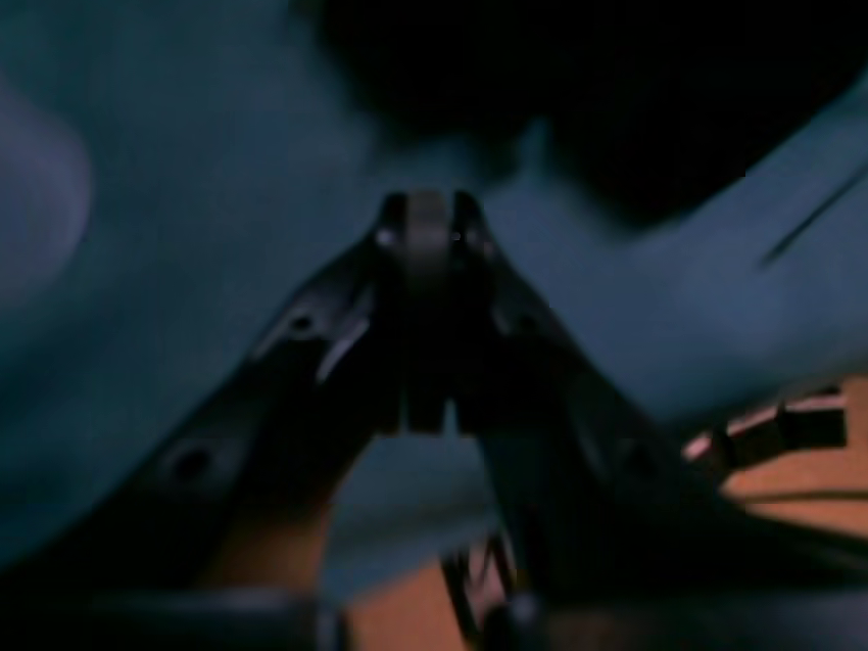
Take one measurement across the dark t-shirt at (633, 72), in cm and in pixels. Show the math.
True size: about 26.7 cm
Edge pixels: (348, 72), (861, 72)
Size in the image = 861 - 348 = 513 px
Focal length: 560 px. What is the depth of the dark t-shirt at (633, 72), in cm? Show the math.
Distance = focal length * true size / size in the image = 560 * 26.7 / 513 = 29.1 cm
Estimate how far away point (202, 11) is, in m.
0.263
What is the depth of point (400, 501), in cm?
22.2
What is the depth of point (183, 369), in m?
0.225
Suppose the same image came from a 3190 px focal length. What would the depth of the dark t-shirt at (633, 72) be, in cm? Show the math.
Distance = focal length * true size / size in the image = 3190 * 26.7 / 513 = 166.0 cm
